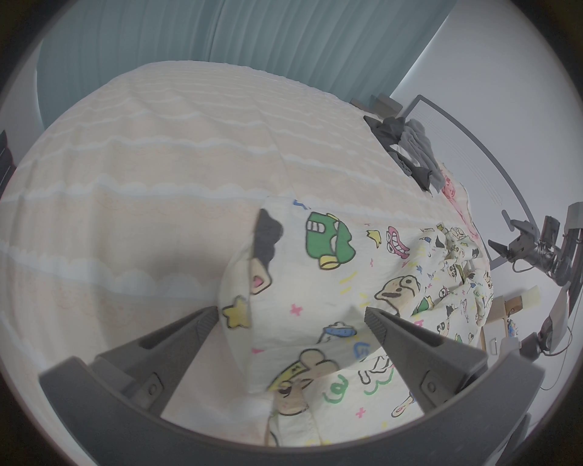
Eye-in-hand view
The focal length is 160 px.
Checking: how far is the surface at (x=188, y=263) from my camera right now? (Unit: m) approximately 0.087 metres
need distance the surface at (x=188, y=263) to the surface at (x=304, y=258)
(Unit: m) approximately 0.074 metres
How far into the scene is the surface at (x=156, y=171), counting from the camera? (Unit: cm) approximately 10.9 centimetres
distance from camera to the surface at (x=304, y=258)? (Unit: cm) approximately 10.1 centimetres
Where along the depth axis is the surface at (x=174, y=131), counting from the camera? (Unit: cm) approximately 14.3 centimetres
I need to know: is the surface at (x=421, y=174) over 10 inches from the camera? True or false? true
